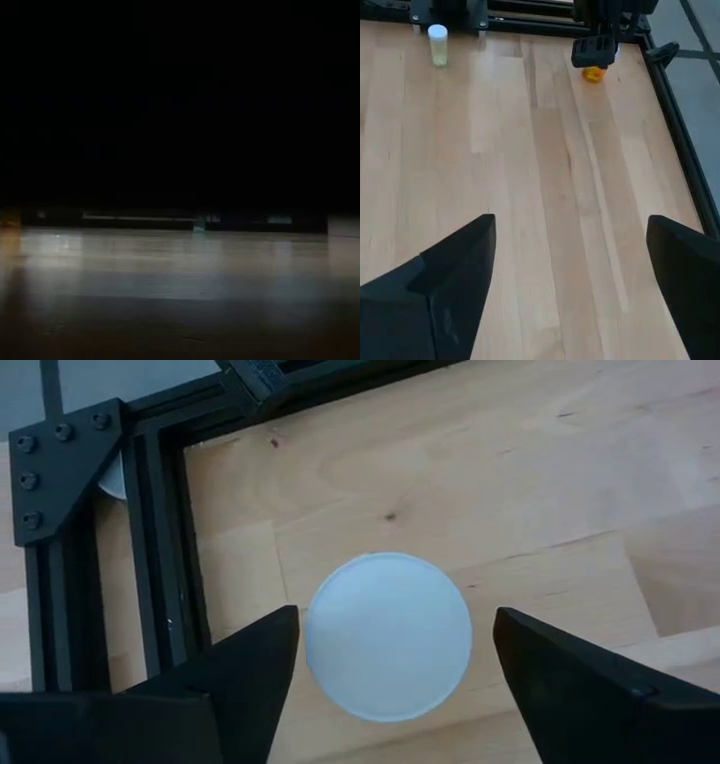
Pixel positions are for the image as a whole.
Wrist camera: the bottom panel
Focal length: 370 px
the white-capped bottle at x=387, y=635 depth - 96 mm
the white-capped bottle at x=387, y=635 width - 43 mm
